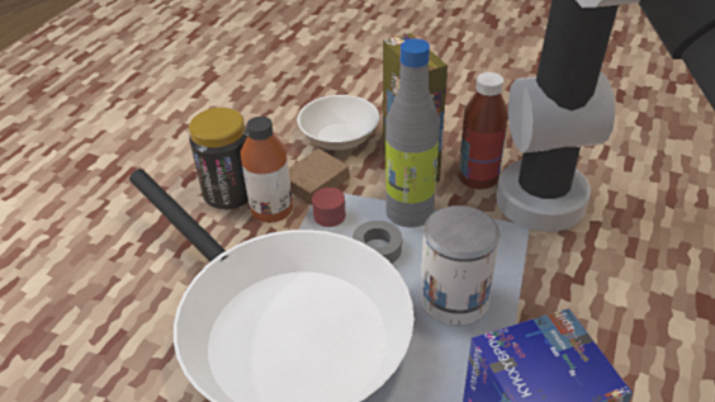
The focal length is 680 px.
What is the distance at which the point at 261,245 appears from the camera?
760 mm

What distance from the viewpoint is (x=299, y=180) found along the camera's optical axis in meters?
0.867

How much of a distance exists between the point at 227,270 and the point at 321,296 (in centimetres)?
10.7

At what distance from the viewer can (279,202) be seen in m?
0.825

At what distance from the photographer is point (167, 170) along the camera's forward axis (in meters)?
0.926

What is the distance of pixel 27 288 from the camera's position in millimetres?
771

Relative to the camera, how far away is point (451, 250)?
647 millimetres

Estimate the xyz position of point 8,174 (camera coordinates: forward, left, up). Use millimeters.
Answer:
(930, 492, 37)

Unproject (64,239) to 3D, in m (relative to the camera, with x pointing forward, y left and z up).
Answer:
(0.830, 0.367, -0.048)

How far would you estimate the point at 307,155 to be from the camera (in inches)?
37.13

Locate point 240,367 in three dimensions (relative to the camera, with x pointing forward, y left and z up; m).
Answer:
(0.680, 0.119, -0.168)

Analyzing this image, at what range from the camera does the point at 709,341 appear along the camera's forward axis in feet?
2.287

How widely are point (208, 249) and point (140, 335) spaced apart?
0.117 m

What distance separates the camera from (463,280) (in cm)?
66.5

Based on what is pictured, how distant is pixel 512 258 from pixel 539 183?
93mm
